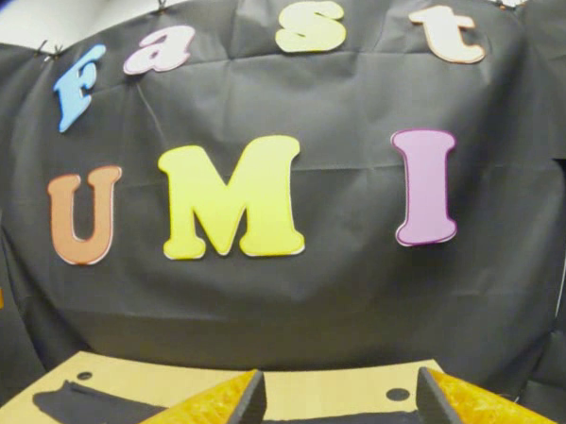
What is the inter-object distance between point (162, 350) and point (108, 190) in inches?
20.36

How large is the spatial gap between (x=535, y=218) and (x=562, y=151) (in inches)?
9.92

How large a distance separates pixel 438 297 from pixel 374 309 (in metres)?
0.178

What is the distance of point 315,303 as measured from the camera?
674 millimetres

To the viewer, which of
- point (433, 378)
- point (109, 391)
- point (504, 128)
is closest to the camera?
point (433, 378)

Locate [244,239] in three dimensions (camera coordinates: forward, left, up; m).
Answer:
(0.691, 0.090, -0.069)

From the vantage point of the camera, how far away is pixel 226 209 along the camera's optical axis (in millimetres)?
699

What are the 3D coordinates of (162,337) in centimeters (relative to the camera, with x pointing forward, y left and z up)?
(71.5, 34.5, -36.5)

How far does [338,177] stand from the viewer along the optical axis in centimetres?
68.3

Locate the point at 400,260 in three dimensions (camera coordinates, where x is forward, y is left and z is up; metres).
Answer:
(0.667, -0.274, -0.126)

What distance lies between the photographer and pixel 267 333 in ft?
2.274

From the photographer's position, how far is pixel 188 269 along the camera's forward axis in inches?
27.61

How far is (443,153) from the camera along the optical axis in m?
0.660

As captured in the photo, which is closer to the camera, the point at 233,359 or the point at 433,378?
the point at 433,378

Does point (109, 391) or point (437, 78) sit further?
point (437, 78)

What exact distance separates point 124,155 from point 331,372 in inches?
33.43

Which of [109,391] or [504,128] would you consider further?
[504,128]

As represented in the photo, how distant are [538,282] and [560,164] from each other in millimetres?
410

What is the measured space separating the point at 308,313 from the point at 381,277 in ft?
0.654

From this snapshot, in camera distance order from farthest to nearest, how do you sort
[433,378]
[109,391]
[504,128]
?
[504,128], [109,391], [433,378]

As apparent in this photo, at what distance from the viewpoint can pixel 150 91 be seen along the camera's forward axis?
739 millimetres

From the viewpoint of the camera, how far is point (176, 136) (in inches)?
28.49

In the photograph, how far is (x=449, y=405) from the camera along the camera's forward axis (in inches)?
3.13
